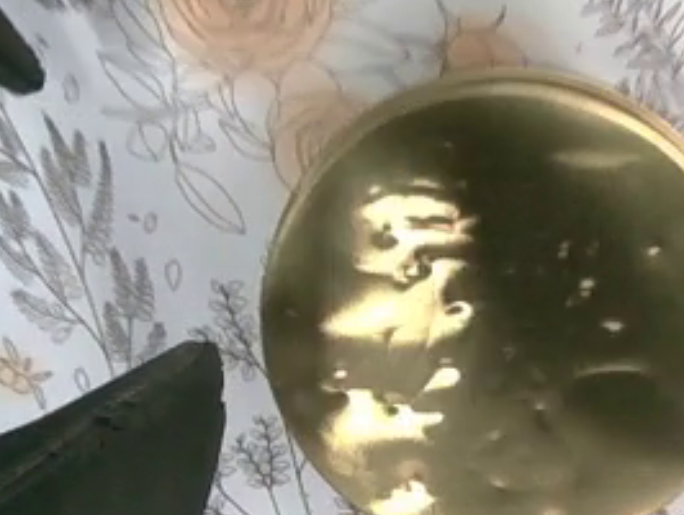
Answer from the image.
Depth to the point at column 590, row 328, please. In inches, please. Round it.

Approximately 6 in.

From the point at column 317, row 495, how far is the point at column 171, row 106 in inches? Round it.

Approximately 4 in.

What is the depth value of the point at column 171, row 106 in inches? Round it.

Approximately 9 in.

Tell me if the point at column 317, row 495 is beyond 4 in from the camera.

Yes.

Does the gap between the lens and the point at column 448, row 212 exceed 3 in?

Yes.

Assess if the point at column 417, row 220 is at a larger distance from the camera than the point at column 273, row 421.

No.

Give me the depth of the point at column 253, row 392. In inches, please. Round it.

Approximately 10 in.

